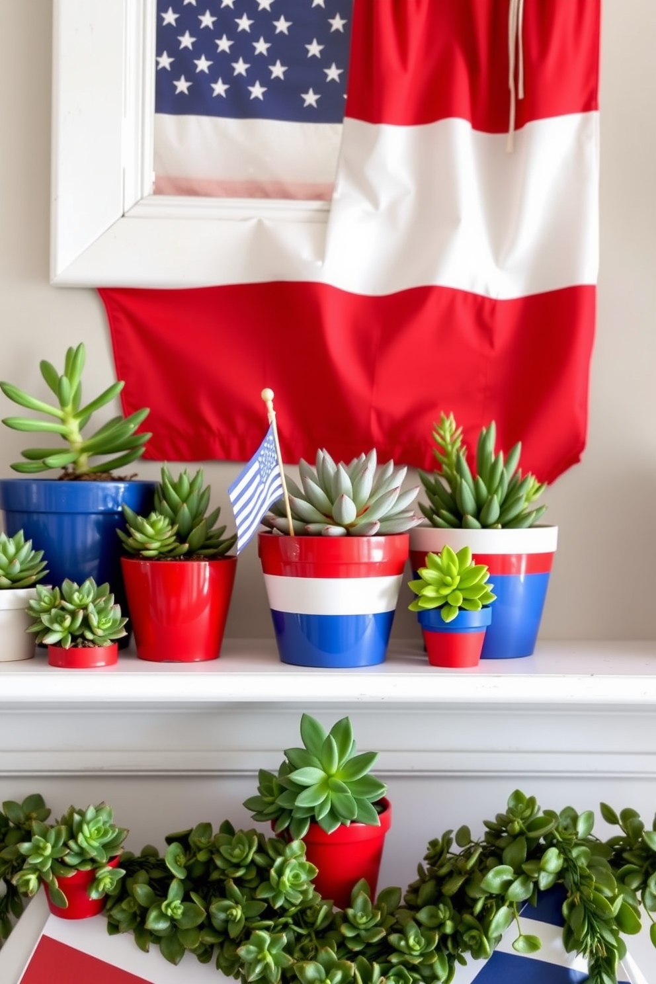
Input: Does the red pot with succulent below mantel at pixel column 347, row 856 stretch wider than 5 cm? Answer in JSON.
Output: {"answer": true}
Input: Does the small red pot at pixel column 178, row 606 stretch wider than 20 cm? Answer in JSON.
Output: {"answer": false}
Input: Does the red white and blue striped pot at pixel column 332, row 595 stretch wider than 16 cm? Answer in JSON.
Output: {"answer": false}
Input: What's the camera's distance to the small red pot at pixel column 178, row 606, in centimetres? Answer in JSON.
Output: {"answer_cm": 101}
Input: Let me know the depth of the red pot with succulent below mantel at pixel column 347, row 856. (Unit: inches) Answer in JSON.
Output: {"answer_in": 38}
